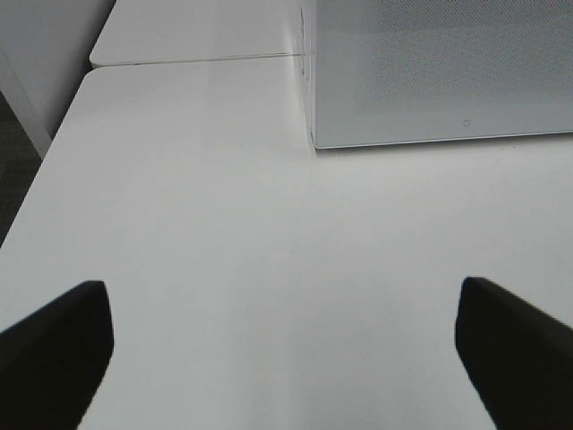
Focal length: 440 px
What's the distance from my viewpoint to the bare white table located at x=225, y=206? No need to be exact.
The distance between the lens and the bare white table located at x=225, y=206 is 47 cm.
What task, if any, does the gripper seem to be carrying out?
no clear task
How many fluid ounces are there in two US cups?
Two US cups hold 16 US fluid ounces.
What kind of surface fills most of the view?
a plain white tabletop
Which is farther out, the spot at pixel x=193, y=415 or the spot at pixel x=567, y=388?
In this photo, of the spot at pixel x=193, y=415 and the spot at pixel x=567, y=388, the more distant one is the spot at pixel x=193, y=415.
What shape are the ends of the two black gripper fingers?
rounded
